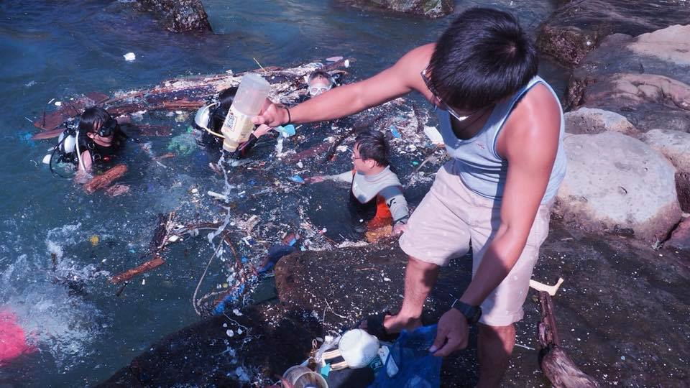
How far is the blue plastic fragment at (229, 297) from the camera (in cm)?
453.1
